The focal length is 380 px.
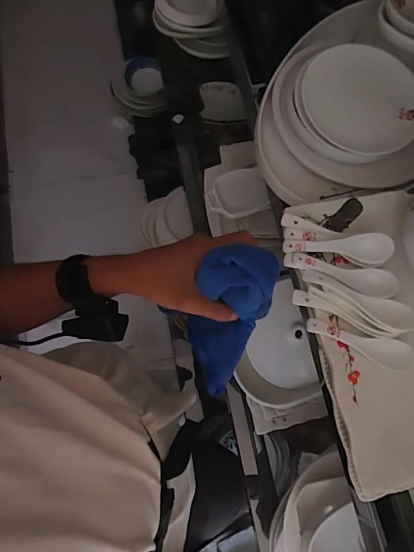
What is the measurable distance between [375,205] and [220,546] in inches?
39.90

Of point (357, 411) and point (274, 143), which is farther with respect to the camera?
point (274, 143)

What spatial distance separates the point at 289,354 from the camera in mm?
709

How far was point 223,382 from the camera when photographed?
1.294 feet

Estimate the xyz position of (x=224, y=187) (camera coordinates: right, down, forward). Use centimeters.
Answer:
(3.7, -18.6, 79.9)

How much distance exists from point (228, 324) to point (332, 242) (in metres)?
0.175

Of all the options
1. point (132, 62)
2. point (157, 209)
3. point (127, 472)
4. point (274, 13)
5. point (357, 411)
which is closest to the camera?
point (127, 472)

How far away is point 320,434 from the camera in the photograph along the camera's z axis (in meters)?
1.145

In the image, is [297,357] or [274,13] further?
[274,13]

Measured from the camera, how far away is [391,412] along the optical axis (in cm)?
42.2

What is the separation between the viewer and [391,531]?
0.475m

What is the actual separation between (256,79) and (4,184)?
1196 mm

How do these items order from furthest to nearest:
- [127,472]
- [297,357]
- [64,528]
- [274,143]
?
1. [297,357]
2. [274,143]
3. [127,472]
4. [64,528]

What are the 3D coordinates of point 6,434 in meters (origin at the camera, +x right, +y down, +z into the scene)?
(-0.134, 0.106, 0.253)

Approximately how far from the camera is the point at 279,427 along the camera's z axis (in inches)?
30.16

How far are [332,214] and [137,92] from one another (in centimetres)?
134.3

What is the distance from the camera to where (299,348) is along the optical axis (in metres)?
0.716

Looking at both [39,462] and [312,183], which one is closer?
[39,462]

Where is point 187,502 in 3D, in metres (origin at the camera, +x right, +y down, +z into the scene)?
(-0.027, 0.315, 0.527)

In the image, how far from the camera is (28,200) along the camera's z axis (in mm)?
1810

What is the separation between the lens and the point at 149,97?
1555 millimetres

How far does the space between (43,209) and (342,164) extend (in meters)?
1.612

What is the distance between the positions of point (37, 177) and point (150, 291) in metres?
1.686
